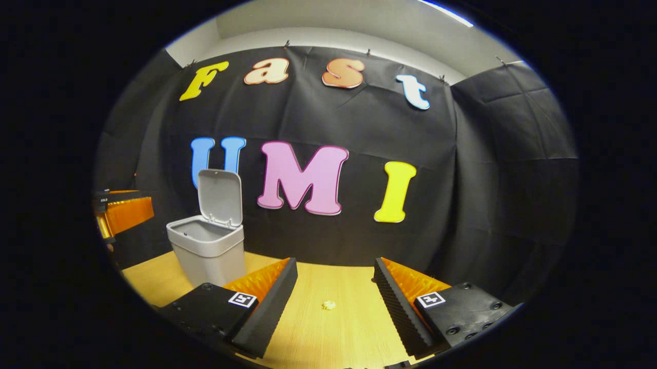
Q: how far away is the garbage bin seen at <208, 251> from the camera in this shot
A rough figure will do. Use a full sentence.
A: The range from the camera to the garbage bin seen at <208, 251> is 30 cm.
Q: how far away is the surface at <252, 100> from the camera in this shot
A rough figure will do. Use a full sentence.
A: The range from the camera to the surface at <252, 100> is 60 cm.
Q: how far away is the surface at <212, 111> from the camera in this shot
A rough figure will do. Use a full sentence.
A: The range from the camera to the surface at <212, 111> is 54 cm.
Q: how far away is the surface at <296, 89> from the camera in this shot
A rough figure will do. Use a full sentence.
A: The range from the camera to the surface at <296, 89> is 63 cm.
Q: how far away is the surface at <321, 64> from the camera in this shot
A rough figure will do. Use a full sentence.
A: The range from the camera to the surface at <321, 64> is 64 cm.
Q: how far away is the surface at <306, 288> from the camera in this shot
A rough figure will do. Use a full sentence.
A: The range from the camera to the surface at <306, 288> is 53 cm.
